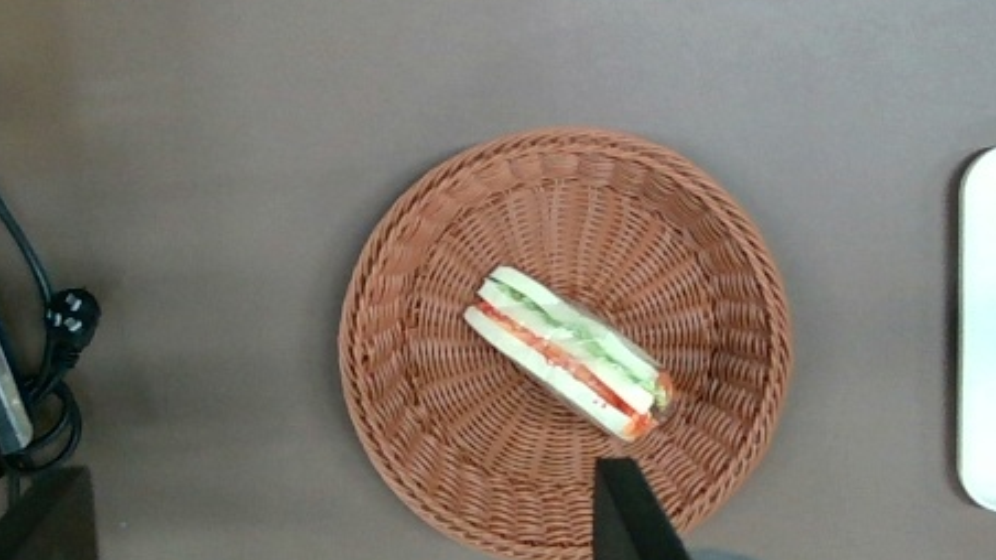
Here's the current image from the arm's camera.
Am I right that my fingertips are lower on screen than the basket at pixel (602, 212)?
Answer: yes
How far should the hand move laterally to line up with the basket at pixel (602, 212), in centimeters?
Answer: right: 12 cm
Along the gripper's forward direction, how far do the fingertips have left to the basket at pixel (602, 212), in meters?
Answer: 0.42 m
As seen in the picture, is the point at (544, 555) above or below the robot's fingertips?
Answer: below
